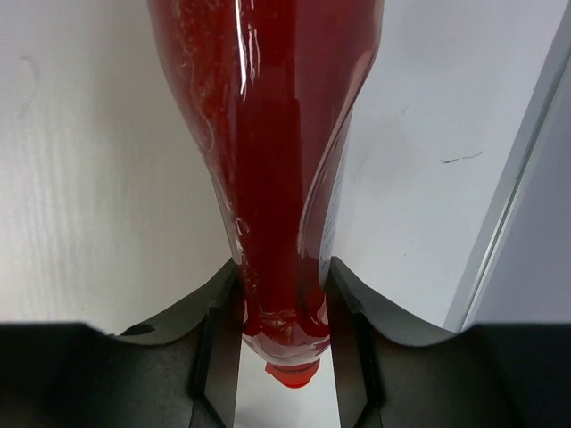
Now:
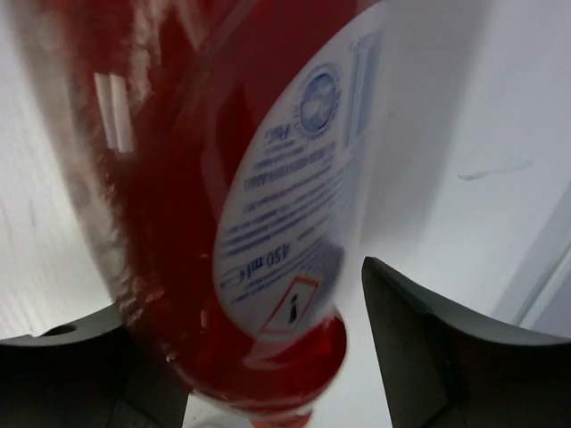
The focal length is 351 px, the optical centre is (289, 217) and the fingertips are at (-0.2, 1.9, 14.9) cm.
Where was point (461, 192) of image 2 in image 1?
[439, 173]
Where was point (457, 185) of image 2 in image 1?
[434, 169]
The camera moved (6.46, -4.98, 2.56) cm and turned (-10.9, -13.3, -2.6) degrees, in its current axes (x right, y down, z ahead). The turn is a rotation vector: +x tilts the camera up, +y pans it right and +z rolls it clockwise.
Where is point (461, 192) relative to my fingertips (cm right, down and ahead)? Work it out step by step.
Match in image 1: (439, 173)
Lens distortion: small
Corrected for the turn = (439, 173) rotated by (10.9, 13.3, 2.6) degrees = (563, 101)
Parallax in x = 563 - 461 = 102 px
Pixels from centre = 563 - 289 = 274 px
Depth = (focal length × move right - pixels from centre × move ahead) / parallax = (351 × 6.46 - 274 × 2.56) / 102 = (2267.46 - 701.44) / 102 = 1566.02 / 102 = 15.4 cm
Right of the camera = (x - centre x) × depth / focal length = (461 - 289) × 15.4 / 351 = 7.5 cm
Down from the camera = (y - centre y) × depth / focal length = (192 - 217) × 15.4 / 351 = -1.1 cm
Offset = (right, down, depth) - fingertips = (7.5, -1.1, 15.4) - (-0.2, 1.9, 14.9) = (7.7, -3.0, 0.5) cm
Between the fingers? no
